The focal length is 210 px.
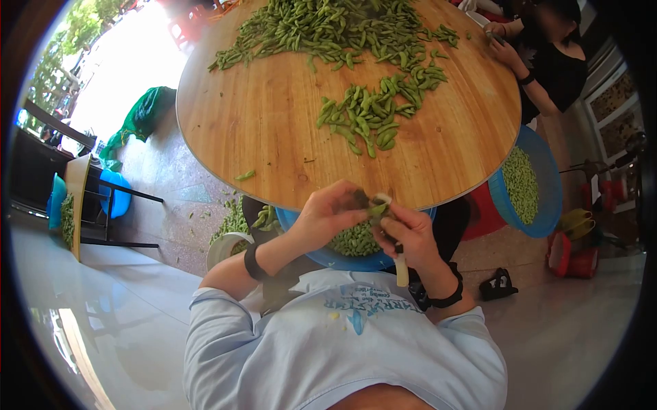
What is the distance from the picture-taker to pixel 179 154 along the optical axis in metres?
1.27

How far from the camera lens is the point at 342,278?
406mm

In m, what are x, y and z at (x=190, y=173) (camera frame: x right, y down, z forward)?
(-0.991, -0.171, 1.233)

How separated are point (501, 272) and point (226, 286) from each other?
4.508 feet

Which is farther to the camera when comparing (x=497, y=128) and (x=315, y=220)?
(x=497, y=128)

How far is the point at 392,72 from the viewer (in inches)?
16.57

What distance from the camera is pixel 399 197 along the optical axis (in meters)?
0.37

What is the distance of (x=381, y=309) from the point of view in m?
0.28

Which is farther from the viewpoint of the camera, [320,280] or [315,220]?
[320,280]

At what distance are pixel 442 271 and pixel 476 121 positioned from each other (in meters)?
0.35

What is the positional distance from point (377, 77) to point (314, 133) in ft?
0.68

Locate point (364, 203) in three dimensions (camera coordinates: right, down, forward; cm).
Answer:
(4.8, 0.8, 30.6)

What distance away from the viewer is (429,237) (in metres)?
0.27

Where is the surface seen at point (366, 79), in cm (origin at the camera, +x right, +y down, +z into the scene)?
(7.9, -27.1, 42.2)

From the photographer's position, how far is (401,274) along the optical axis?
13.19 inches

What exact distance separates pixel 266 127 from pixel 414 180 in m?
0.32

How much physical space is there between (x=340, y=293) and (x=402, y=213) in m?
0.17

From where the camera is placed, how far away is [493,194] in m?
0.56

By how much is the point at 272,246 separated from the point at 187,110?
0.47m

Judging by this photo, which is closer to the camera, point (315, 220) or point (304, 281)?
point (315, 220)

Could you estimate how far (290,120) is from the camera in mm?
410
